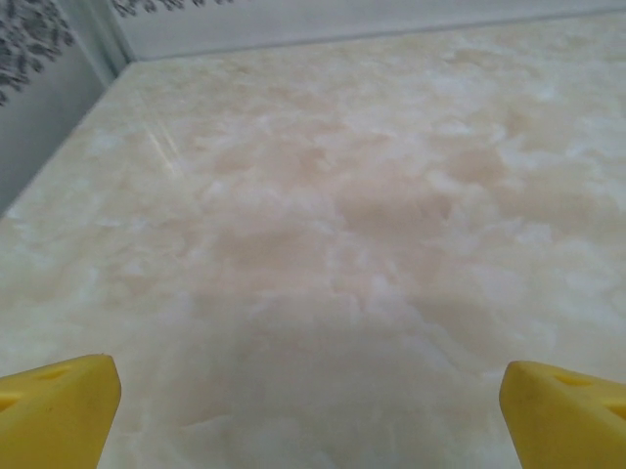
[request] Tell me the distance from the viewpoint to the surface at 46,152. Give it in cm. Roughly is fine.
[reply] About 38 cm
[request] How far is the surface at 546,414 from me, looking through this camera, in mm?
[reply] About 78 mm
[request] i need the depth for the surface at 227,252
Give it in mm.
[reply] About 238 mm
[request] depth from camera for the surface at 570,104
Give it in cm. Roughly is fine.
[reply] About 27 cm
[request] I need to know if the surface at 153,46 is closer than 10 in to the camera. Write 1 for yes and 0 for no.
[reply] 0
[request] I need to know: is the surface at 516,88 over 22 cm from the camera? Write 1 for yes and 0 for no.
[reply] 1
